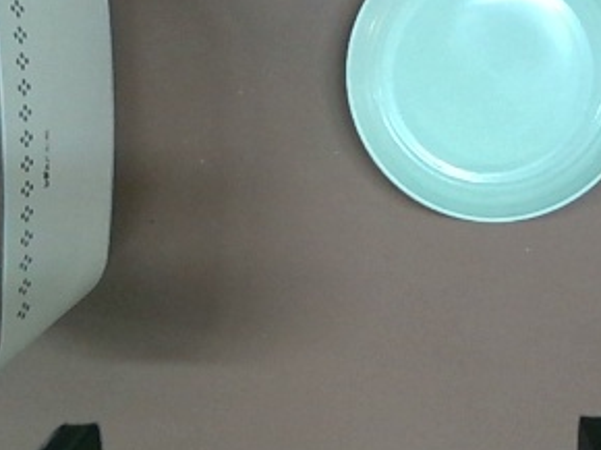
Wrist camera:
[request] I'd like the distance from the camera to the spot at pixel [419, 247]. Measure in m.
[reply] 0.566 m
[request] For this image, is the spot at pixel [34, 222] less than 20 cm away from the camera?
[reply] no
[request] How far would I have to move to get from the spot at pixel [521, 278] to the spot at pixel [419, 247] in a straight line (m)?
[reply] 0.076 m
